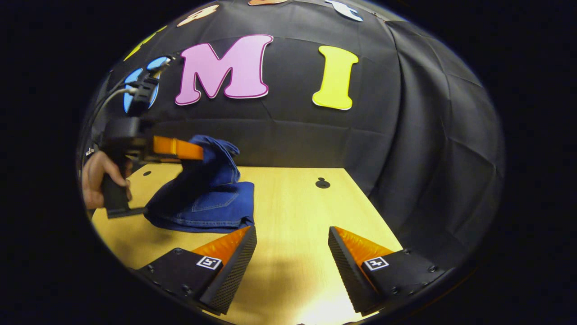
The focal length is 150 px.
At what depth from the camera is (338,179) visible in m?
0.54

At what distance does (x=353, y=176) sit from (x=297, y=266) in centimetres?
54.0

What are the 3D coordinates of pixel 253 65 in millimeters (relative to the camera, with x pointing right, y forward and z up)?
(-117, 350, 372)

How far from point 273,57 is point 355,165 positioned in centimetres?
59.4

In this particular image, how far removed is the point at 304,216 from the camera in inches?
14.35

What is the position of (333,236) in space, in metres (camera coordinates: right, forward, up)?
(0.042, 0.118, -0.076)

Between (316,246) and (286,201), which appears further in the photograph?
(286,201)

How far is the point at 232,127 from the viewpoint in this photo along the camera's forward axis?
0.48 m

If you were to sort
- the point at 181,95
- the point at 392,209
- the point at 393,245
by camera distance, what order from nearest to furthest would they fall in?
1. the point at 393,245
2. the point at 181,95
3. the point at 392,209

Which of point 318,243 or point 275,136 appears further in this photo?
point 275,136

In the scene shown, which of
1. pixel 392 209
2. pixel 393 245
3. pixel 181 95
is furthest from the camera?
pixel 392 209

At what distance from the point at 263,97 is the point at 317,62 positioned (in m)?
0.23

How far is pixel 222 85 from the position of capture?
38.0cm

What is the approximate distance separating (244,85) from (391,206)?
82.6cm

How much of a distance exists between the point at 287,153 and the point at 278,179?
12.1 centimetres

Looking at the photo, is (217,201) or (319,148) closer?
(217,201)

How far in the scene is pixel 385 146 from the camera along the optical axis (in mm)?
546

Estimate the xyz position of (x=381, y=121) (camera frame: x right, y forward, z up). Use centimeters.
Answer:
(38.5, 48.6, 21.2)

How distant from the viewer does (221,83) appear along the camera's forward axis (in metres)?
0.37

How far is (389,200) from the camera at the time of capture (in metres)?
0.55

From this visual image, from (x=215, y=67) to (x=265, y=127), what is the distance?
323 millimetres

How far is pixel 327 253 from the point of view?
0.25 metres

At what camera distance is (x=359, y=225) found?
12.89 inches
